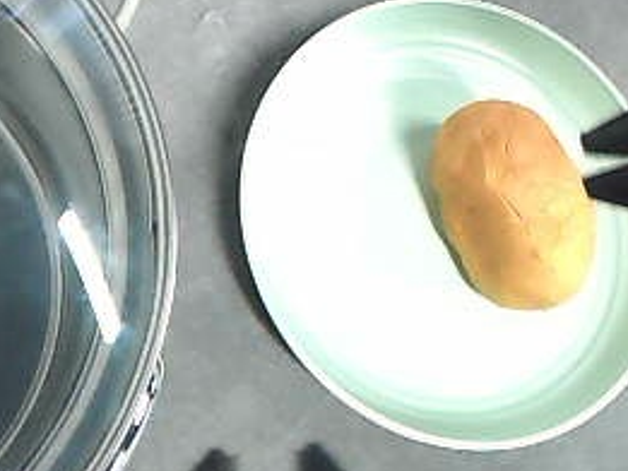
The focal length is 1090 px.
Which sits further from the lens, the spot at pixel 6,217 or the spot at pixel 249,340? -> spot at pixel 249,340
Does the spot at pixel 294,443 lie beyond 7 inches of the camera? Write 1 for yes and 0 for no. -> 1
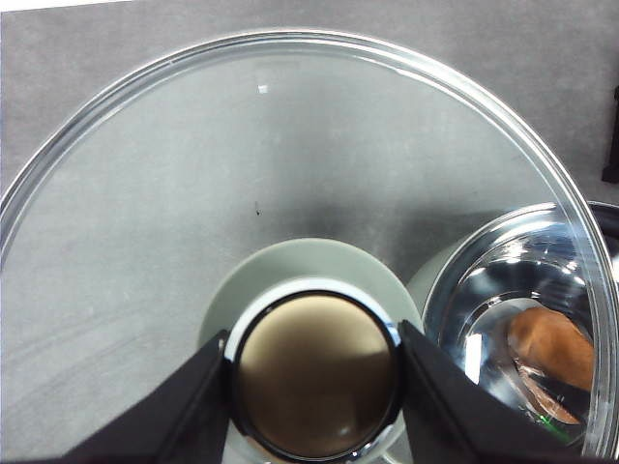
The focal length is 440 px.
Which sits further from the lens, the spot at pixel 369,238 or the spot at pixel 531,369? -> spot at pixel 369,238
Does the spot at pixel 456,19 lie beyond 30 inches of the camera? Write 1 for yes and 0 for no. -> 0
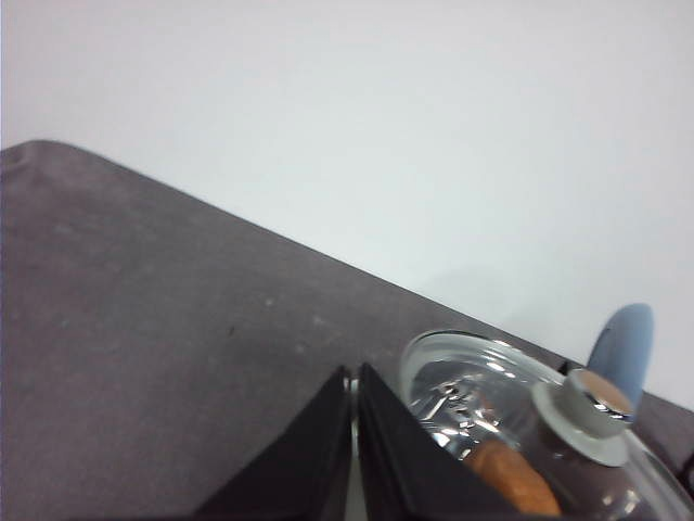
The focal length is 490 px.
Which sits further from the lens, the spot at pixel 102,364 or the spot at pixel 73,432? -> spot at pixel 102,364
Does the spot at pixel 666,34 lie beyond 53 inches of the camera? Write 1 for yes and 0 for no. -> 0
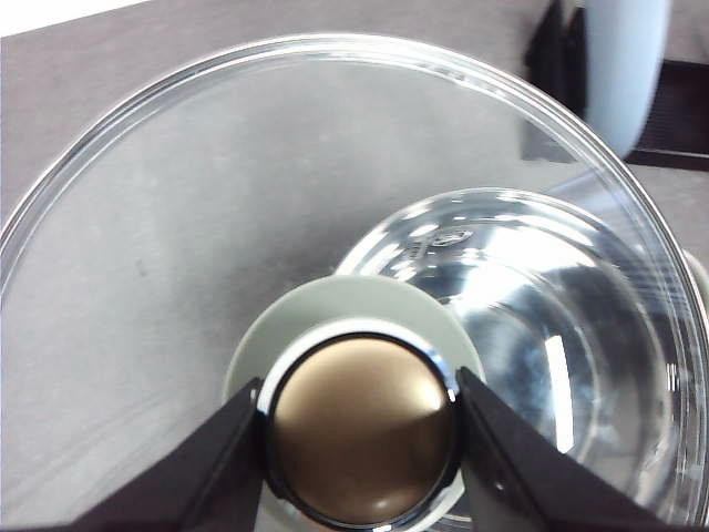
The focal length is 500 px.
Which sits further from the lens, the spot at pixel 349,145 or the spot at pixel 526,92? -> spot at pixel 349,145
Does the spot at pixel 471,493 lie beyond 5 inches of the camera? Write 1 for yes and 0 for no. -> 0
